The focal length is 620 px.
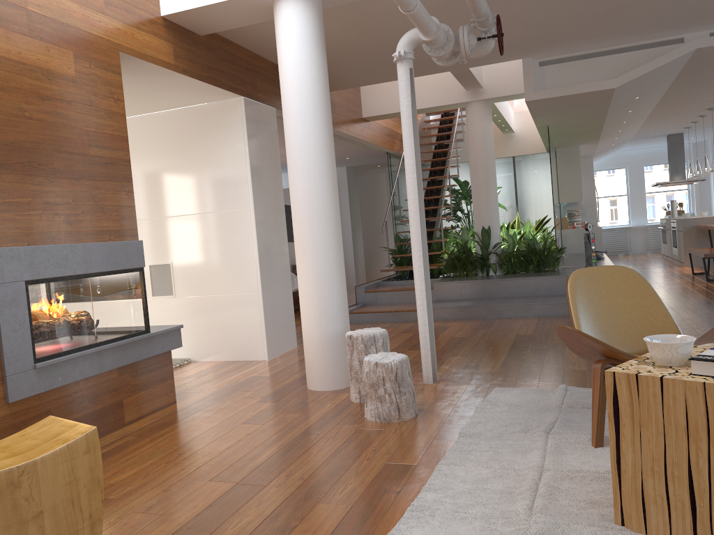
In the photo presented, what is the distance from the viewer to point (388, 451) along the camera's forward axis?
2.87m

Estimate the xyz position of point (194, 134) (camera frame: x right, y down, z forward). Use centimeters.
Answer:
(-143, -117, 544)

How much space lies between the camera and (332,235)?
4.10 metres

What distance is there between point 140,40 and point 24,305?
1944mm

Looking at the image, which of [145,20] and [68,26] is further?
[145,20]

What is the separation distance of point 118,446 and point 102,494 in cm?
122

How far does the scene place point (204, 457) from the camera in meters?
3.01

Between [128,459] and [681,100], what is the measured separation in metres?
8.69

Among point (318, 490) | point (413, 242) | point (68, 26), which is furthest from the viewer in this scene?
point (413, 242)

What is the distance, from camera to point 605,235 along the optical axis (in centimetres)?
1554

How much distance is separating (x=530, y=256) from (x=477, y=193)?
104 cm

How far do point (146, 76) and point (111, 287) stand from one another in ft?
5.52

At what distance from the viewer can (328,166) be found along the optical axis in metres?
4.09

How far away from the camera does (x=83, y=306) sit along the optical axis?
3414mm

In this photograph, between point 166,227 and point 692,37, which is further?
point 692,37

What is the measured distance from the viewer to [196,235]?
551 cm

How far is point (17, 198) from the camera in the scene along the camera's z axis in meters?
3.05

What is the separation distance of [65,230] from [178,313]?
240 centimetres

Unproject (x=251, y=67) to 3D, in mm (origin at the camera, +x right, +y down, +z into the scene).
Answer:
(-924, -1754, 5410)

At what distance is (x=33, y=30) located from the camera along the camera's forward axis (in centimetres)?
321

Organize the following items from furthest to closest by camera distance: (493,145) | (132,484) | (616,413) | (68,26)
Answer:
(493,145)
(68,26)
(132,484)
(616,413)

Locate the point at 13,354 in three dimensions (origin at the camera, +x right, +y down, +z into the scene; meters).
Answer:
(-1.64, 0.41, 2.96)
